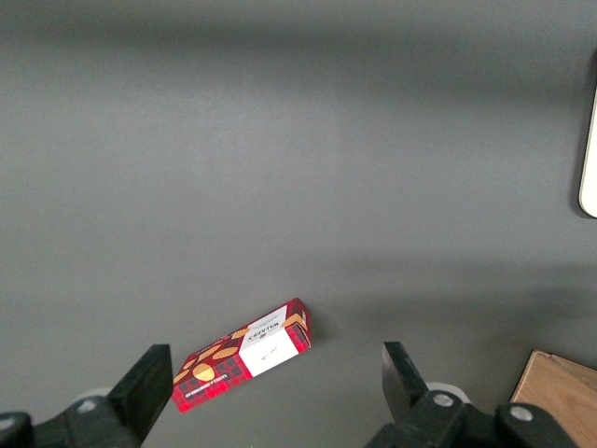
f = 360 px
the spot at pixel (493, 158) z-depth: 53.5 cm
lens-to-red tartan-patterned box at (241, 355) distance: 48.0 cm
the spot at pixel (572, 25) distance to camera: 50.0 cm
